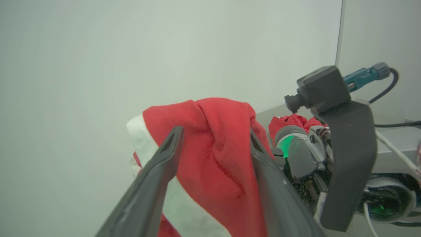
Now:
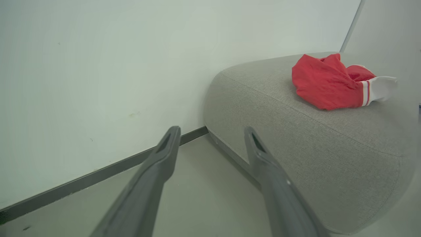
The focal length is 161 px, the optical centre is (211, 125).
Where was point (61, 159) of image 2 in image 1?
[103, 214]
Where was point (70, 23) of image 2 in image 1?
[122, 123]
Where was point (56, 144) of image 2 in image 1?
[103, 202]
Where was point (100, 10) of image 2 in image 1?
[139, 113]
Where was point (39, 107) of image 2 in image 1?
[97, 176]
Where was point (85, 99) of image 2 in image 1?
[125, 168]
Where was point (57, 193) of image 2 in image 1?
out of view
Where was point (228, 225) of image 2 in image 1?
out of view
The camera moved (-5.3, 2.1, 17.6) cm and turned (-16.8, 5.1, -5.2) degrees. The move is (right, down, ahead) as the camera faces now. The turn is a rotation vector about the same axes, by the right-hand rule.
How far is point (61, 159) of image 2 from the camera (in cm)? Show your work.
Same point in image 1: (103, 214)
Lens distortion: too large to triangulate
Depth by eye ~ 43.2 cm
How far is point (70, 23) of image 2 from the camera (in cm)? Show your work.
Same point in image 1: (122, 123)
Lens distortion: too large to triangulate
Depth by eye ~ 30.9 cm
